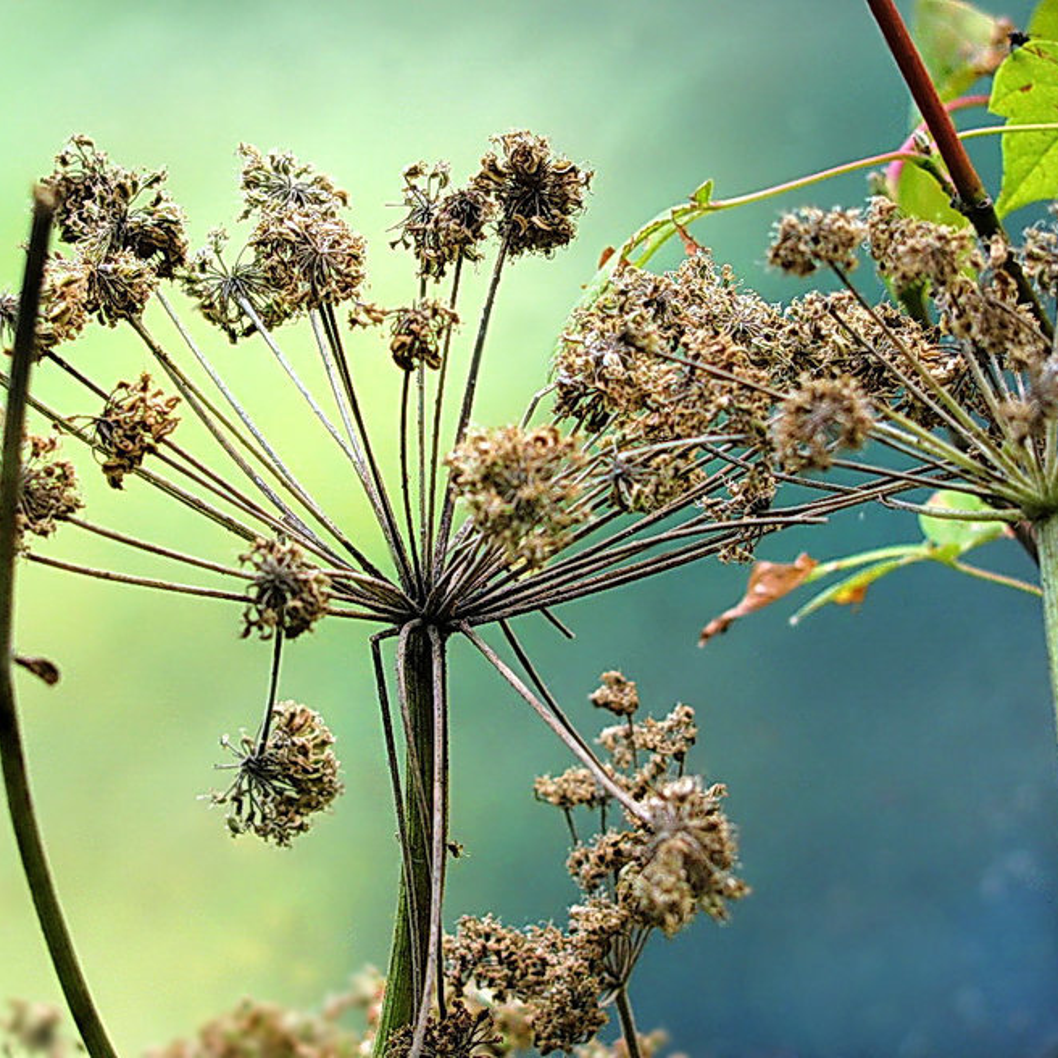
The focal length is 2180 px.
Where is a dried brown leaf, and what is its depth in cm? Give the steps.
Pixel: (762, 592)
Edges: (697, 641), (808, 557)
Size in the image = sqrt((808 - 697)^2 + (641 - 557)^2) = 139 px
True size ≈ 1.9 cm
Distance = focal length * true size / size in the image = 2180 * 1.9 / 139 = 29.8 cm
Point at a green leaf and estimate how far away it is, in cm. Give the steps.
Pixel: (860, 583)
Edges: (789, 620), (926, 547)
Size in the image = sqrt((926 - 789)^2 + (620 - 547)^2) = 155 px
True size ≈ 2.2 cm
Distance = focal length * true size / size in the image = 2180 * 2.2 / 155 = 30.9 cm
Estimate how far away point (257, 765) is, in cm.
30.7
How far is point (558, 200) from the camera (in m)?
0.321
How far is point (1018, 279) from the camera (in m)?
0.292
